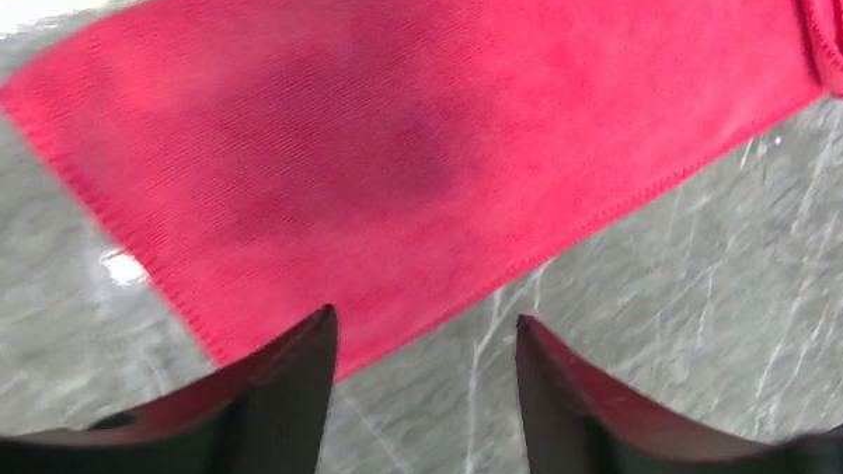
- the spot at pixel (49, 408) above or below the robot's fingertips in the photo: Below.
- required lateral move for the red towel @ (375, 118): Left.
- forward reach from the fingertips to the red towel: 67 mm.
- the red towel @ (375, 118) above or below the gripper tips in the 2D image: Above.
